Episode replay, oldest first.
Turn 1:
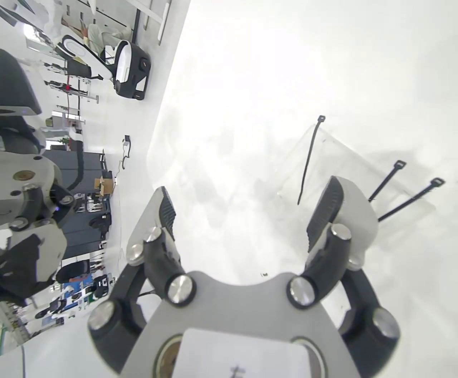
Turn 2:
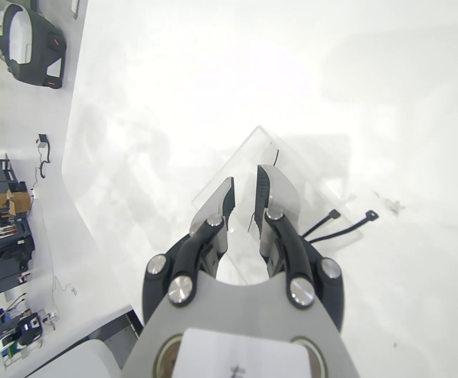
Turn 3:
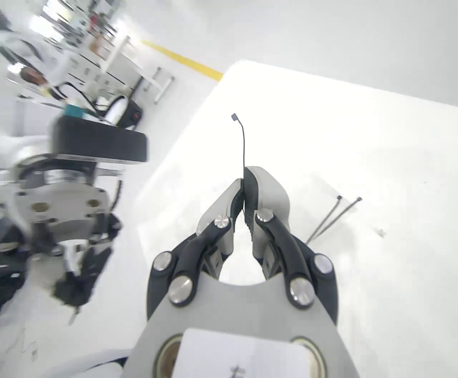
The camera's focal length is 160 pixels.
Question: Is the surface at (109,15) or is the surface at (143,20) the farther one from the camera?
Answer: surface at (109,15)

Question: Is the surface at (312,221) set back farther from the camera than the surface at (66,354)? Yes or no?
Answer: no

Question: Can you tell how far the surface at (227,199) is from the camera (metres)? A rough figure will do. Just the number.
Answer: 0.10

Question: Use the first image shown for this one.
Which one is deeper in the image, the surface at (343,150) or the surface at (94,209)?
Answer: surface at (94,209)

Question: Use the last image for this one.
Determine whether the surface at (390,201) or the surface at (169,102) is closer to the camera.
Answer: surface at (390,201)

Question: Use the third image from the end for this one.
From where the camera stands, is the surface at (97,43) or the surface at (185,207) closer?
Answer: surface at (185,207)

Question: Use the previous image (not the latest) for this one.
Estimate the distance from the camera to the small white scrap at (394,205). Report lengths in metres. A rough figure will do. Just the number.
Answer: 0.11

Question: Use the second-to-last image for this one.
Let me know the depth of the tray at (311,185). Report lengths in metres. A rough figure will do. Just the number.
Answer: 0.13

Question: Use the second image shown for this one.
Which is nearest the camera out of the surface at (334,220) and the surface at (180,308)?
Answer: surface at (180,308)

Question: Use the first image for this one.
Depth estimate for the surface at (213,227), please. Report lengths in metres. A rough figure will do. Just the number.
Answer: 0.27

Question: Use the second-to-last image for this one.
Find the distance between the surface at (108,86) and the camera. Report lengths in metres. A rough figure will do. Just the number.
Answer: 0.26

